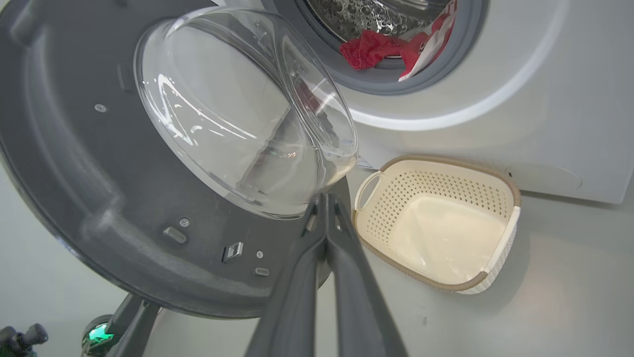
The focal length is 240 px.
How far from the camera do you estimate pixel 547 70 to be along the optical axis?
244 millimetres

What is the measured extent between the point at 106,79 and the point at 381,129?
422 mm

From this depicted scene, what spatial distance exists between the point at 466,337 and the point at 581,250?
0.235 m

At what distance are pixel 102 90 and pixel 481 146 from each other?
1.562 ft

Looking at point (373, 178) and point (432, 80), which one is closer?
point (432, 80)

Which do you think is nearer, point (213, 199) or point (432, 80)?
point (213, 199)

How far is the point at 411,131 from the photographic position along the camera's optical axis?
1.441 ft

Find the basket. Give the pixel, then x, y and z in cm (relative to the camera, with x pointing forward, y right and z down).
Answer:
[493,177], at (39.5, 29.4, -3.0)

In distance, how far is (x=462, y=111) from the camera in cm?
36.3

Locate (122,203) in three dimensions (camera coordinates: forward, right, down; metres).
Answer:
(0.158, -0.129, 0.005)

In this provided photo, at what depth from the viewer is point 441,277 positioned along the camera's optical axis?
1.571 feet

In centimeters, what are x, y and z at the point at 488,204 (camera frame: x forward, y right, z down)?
(46.6, 33.6, 1.7)

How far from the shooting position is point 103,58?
0.160 meters

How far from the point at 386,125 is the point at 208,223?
387 millimetres

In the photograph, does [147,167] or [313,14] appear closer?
[147,167]

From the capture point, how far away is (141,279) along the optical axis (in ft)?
0.514

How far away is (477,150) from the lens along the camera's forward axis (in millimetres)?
403

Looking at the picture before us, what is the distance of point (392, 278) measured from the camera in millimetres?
560
